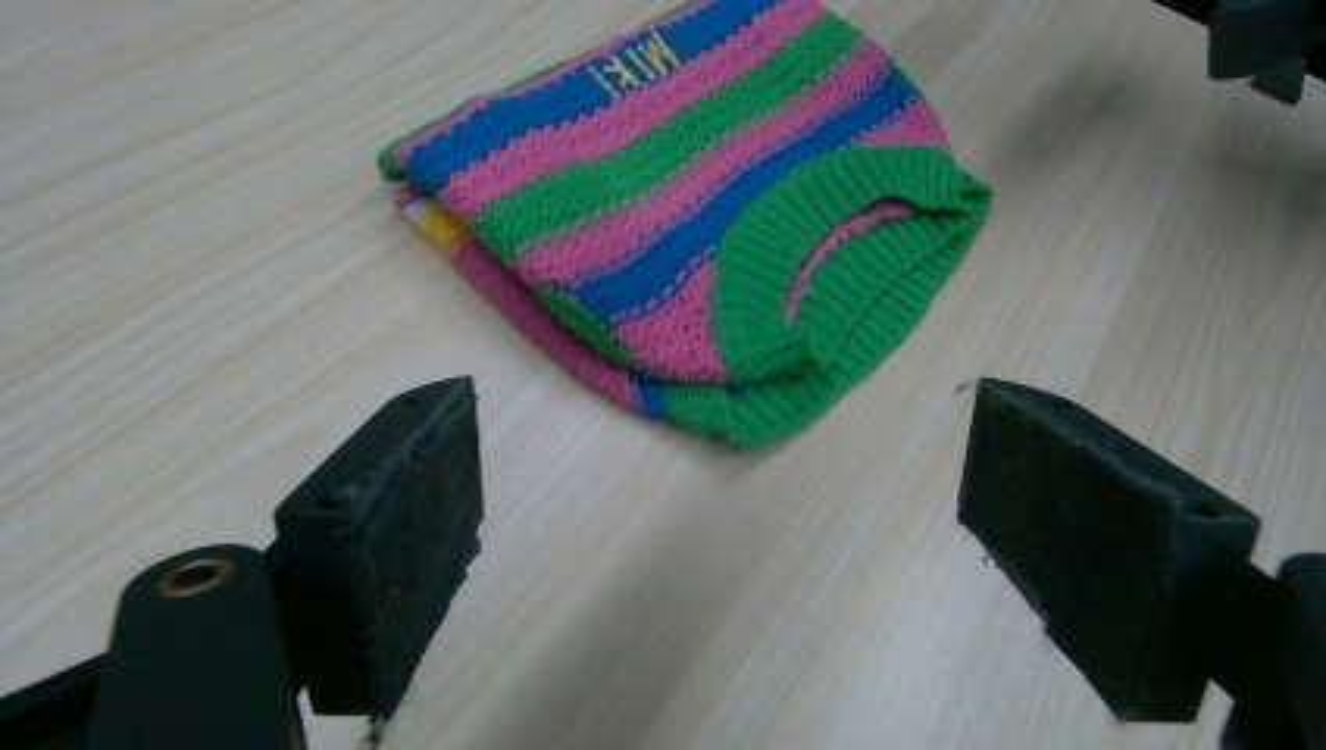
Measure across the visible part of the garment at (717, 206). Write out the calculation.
True size ≈ 13.0 cm
Edge pixels: (571, 60), (876, 365)
Size in pixels = sqrt((876 - 571)^2 + (365 - 60)^2) = 431 px
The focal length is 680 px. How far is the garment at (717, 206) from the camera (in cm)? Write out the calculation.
Depth = focal length * true size / size in pixels = 680 * 13.0 / 431 = 20.5 cm
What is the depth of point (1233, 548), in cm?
6.4
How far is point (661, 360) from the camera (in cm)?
16.8
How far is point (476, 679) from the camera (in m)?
0.14
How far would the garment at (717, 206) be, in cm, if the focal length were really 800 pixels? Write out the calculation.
Depth = focal length * true size / size in pixels = 800 * 13.0 / 431 = 24.1 cm
